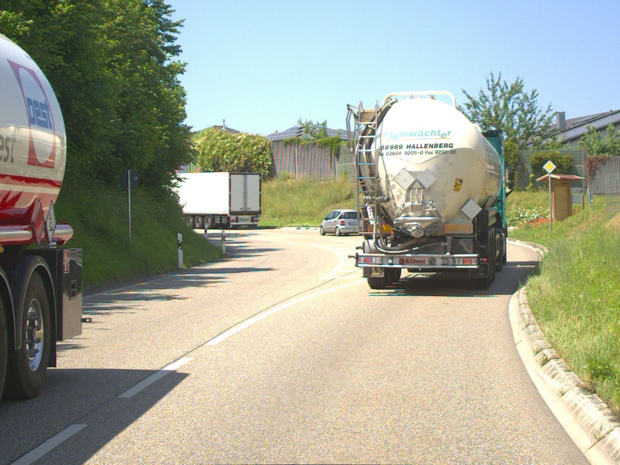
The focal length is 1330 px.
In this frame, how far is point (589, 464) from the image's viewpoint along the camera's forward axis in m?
8.06

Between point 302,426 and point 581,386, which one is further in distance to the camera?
point 581,386

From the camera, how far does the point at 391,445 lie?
868cm

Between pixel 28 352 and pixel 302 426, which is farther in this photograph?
pixel 28 352

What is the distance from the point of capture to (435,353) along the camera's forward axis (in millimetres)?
14684

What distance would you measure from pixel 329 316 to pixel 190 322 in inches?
97.0

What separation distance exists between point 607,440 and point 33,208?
5.33m

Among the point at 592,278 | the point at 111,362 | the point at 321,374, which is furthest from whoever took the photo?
the point at 592,278

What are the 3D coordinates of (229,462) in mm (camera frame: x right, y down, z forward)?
(-490, 1399, 8140)

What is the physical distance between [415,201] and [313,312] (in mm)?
4474

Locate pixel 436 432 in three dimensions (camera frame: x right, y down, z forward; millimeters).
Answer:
(886, 1394, 9328)

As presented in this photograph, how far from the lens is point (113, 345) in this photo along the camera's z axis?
15.4m

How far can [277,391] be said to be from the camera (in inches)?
445

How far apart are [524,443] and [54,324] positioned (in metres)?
4.43

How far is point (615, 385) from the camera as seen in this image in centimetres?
975

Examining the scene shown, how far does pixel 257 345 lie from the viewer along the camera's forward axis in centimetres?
1545

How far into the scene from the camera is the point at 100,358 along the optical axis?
14.0 m

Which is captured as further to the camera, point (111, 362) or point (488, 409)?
point (111, 362)

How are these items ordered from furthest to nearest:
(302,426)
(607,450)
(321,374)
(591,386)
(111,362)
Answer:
(111,362)
(321,374)
(591,386)
(302,426)
(607,450)

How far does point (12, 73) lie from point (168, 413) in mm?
2912

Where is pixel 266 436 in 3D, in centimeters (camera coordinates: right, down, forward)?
(-30, 137, 899)

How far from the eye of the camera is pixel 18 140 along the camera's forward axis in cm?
1018

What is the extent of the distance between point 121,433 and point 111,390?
7.42 feet
